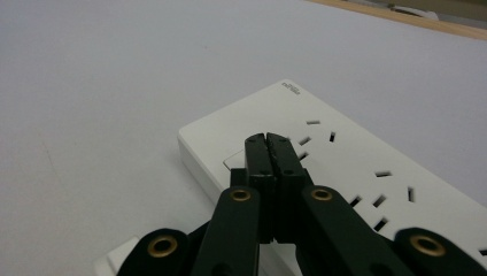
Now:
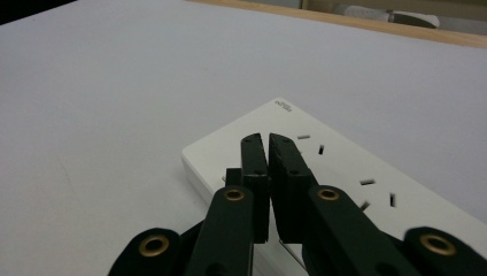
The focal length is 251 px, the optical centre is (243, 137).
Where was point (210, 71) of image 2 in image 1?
[209, 49]
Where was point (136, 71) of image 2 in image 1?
[128, 45]
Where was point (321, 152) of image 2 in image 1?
[332, 139]
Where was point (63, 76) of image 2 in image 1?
[46, 45]
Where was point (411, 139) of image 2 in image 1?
[422, 131]
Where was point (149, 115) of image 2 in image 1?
[142, 92]
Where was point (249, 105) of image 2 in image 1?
[251, 87]
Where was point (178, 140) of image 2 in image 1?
[173, 121]
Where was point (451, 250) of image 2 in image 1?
on the gripper
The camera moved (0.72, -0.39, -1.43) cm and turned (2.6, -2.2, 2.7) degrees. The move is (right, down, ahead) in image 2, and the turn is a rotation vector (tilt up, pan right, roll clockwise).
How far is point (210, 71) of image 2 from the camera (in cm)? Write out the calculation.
Match in image 1: (209, 49)
Lens distortion: small
Without the rotation = (209, 49) rotated by (-2.6, 2.2, -2.7) degrees = (215, 63)
Shift in y = 63 - 71 = -8 px, too small to triangulate
Estimated depth ≈ 26.1 cm
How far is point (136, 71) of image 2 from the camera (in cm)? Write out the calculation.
Match in image 1: (128, 45)
Lens distortion: small
Without the rotation = (128, 45) rotated by (-2.6, 2.2, -2.7) degrees = (137, 64)
Shift in y = 64 - 71 = -7 px, too small to triangulate
Estimated depth ≈ 26.8 cm
